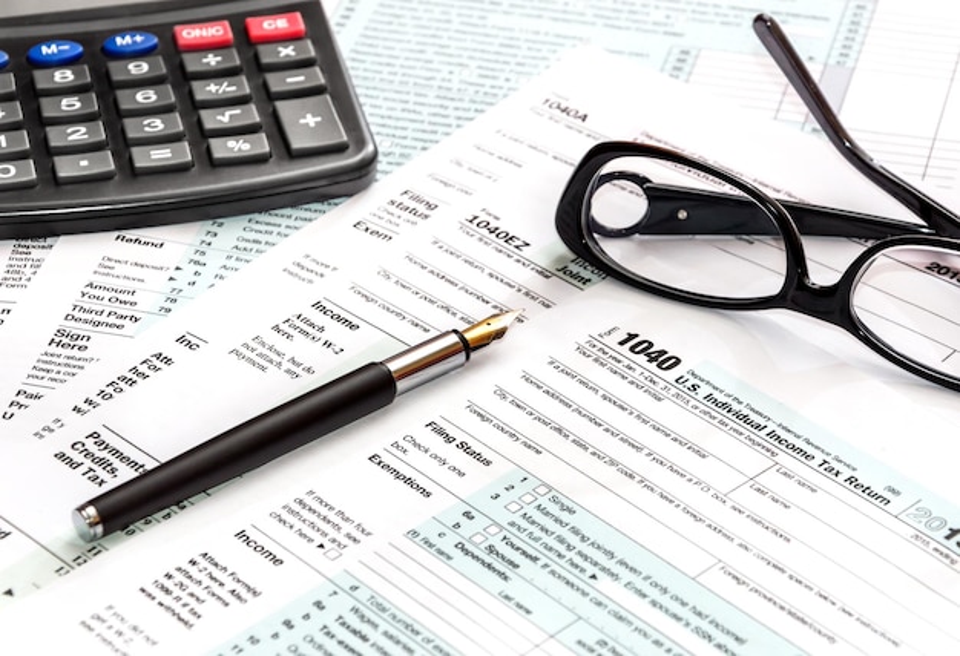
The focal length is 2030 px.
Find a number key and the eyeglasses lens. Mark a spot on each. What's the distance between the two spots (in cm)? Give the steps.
Number key: pixel (154, 129), depth: about 51.2 cm
Eyeglasses lens: pixel (684, 229), depth: about 50.9 cm
Difference in the image plane: about 13.6 cm
Depth difference = 51.2 - 50.9 = 0.3 cm
Distance = sqrt(difference in the image plane^2 + depth difference^2) = sqrt(13.6^2 + 0.3^2) = 13.6 cm
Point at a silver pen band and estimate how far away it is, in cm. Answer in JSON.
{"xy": [428, 360], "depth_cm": 46.0}
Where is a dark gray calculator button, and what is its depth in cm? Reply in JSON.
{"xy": [310, 126], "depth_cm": 52.0}
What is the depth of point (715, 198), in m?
0.50
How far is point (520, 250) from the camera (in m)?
0.51
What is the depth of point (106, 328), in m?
0.48
